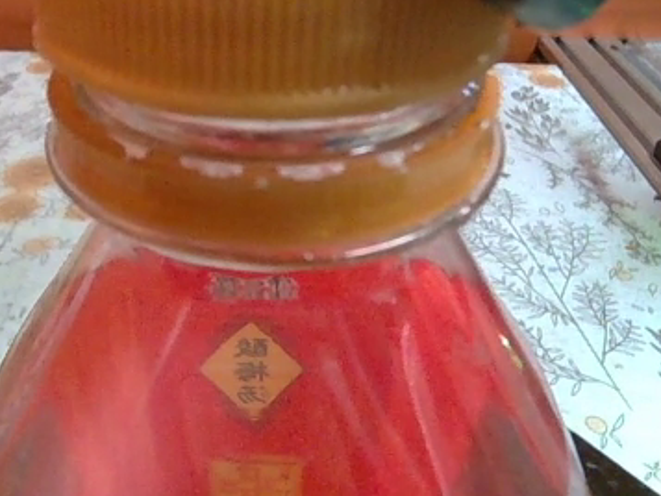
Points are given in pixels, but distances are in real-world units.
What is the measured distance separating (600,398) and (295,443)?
0.890 ft

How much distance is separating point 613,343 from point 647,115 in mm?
258

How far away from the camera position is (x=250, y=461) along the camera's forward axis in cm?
6.7

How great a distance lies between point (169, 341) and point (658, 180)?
44.8cm

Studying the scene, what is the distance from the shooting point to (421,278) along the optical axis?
0.073 metres

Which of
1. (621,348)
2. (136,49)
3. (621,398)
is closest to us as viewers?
(136,49)

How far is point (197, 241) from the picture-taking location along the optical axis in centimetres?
6.4

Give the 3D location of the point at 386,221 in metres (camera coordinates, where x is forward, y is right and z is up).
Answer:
(0.067, 0.005, 0.003)

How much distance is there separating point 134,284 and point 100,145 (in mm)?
14

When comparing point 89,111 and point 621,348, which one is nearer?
point 89,111

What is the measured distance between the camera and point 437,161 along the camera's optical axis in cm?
6.7

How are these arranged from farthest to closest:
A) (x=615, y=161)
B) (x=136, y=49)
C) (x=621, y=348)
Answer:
1. (x=615, y=161)
2. (x=621, y=348)
3. (x=136, y=49)

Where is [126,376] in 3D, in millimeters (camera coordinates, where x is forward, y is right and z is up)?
(69, -19, -12)

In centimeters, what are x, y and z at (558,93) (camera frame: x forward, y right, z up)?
(56.5, 17.3, 11.9)

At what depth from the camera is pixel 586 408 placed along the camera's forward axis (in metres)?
0.306

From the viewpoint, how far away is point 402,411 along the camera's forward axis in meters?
0.070

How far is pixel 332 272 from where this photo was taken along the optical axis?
69mm

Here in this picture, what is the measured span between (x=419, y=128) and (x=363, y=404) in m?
0.026

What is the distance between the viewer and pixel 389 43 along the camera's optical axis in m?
0.056

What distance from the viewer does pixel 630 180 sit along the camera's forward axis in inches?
18.12

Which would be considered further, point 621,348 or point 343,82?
point 621,348

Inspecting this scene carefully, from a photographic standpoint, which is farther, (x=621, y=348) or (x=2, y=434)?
(x=621, y=348)

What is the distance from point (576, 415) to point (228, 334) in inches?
10.41
